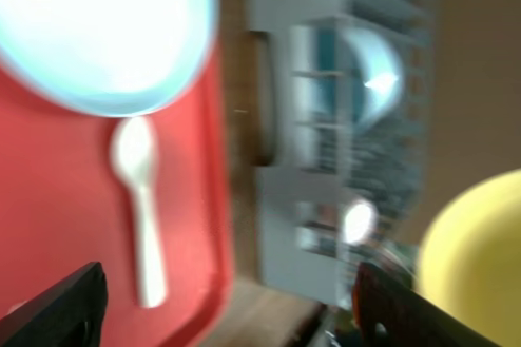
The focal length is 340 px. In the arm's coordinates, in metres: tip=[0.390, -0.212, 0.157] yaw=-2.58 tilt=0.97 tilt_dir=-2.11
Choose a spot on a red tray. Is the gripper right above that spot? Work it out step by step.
Red tray: pixel (14, 213)
Going straight down, the gripper lands at: (5, 201)
Offset right in the image ≈ 0.004 m
Offset up in the image ≈ -0.008 m
Image right, in the arm's axes = (cos(yaw), sin(yaw)) = (cos(-2.58), sin(-2.58)) = (-0.846, -0.533)
Image up, in the arm's axes = (-sin(yaw), cos(yaw)) = (0.533, -0.846)
Move = offset right * image right + offset up * image up = 0.004 * (-0.846, -0.533) + (-0.008) * (0.533, -0.846) = (-0.008, 0.005) m
Target = tip + move = (0.390, -0.212) + (-0.008, 0.005) = (0.382, -0.207) m
Distance to move = sqrt((-0.008)^2 + 0.005^2) = 0.009 m
Lined up (within 0.02 m)? 0.009 < 0.02, so yes
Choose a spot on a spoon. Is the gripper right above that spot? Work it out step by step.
Spoon: pixel (133, 139)
Going straight down, the gripper lands at: (5, 201)
Offset right in the image ≈ 0.080 m
Offset up in the image ≈ 0.035 m
Image right, in the arm's axes = (cos(yaw), sin(yaw)) = (cos(-2.58), sin(-2.58)) = (-0.846, -0.533)
Image up, in the arm's axes = (-sin(yaw), cos(yaw)) = (0.533, -0.846)
Move = offset right * image right + offset up * image up = 0.080 * (-0.846, -0.533) + 0.035 * (0.533, -0.846) = (-0.049, -0.072) m
Target = tip + move = (0.390, -0.212) + (-0.049, -0.072) = (0.341, -0.284) m
Distance to move = sqrt((-0.049)^2 + (-0.072)^2) = 0.087 m
Lined up (within 0.02 m)? 0.087 >= 0.02, so no
